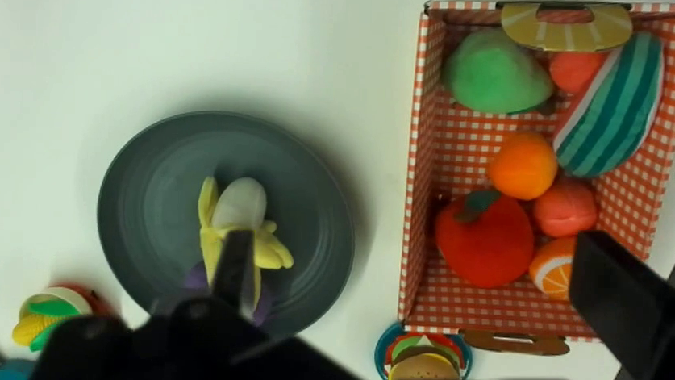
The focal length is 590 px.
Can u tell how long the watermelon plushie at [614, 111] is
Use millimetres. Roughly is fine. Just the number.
115
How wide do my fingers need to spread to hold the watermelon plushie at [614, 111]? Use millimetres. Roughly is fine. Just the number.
49
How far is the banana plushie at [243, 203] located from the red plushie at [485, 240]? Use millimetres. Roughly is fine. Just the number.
214
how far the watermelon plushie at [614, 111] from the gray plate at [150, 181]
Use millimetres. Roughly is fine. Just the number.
412
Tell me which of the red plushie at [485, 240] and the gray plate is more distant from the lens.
gray plate
